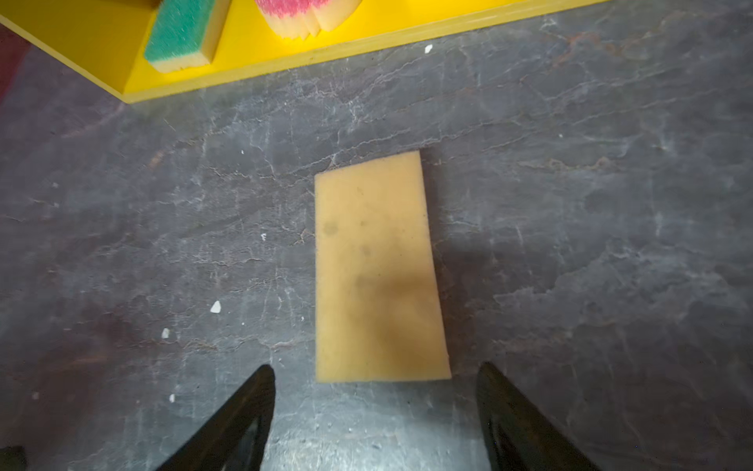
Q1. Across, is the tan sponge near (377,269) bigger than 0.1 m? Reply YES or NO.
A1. NO.

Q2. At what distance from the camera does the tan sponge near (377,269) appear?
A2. 5.6 in.

